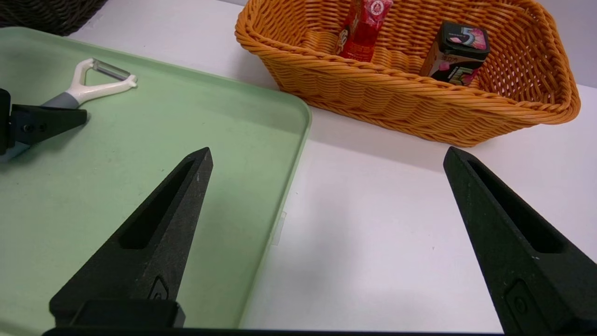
[INFO] the peeler located at (88, 91) observed depth: 30.2 centimeters
[INFO] the point at (46, 94) observed depth: 31.0 centimeters
[INFO] the orange basket located at (419, 116) observed depth: 28.8 centimeters
